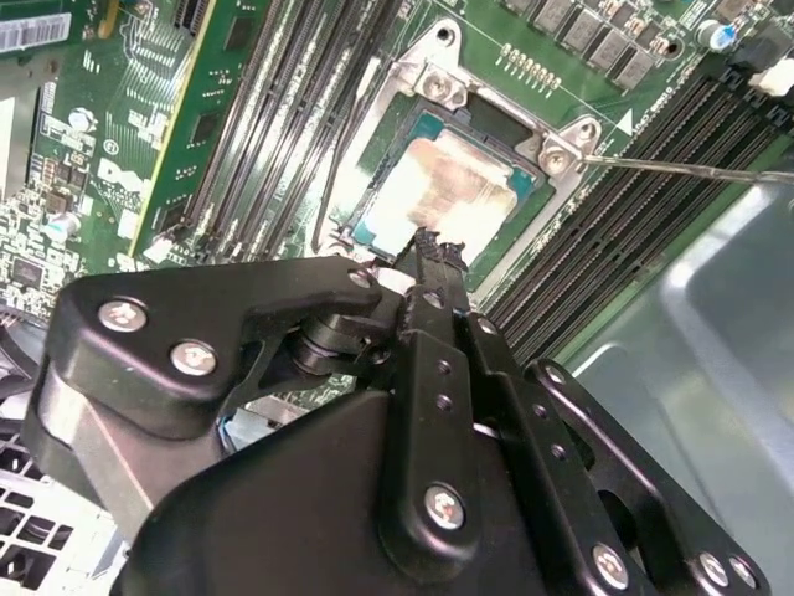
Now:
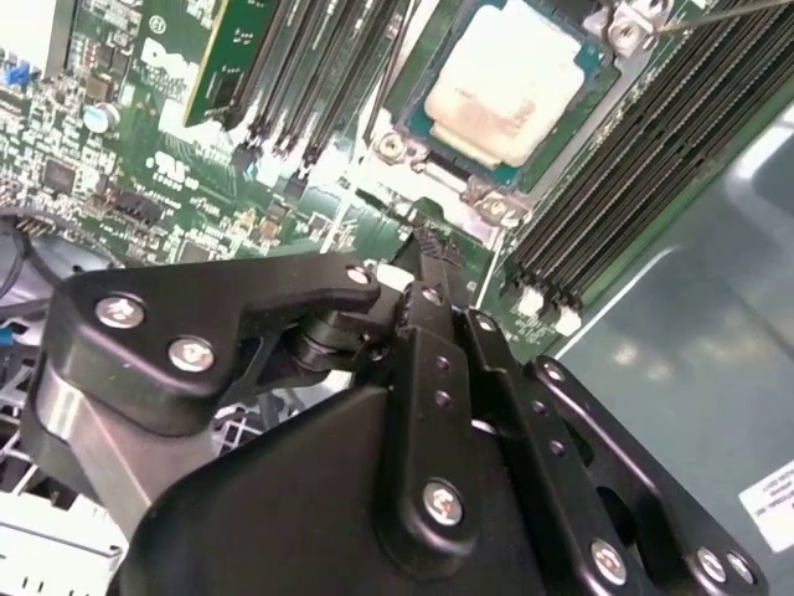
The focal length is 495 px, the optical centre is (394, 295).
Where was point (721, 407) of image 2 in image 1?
hidden
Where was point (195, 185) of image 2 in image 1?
hidden
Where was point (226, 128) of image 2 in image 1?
[178, 241]
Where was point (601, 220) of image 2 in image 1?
[545, 316]
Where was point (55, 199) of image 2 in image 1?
[24, 292]
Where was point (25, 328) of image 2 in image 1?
[2, 399]
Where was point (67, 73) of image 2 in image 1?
[29, 187]
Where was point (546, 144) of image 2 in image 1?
[489, 250]
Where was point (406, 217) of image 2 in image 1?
hidden
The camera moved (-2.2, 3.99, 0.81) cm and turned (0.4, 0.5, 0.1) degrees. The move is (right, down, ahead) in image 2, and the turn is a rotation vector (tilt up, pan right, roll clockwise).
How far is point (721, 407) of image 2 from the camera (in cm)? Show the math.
Same point in image 1: hidden, so can't triangulate
Depth ≈ 14.8 cm
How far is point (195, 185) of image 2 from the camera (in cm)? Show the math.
Same point in image 1: hidden, so can't triangulate
Depth ≈ 19.4 cm
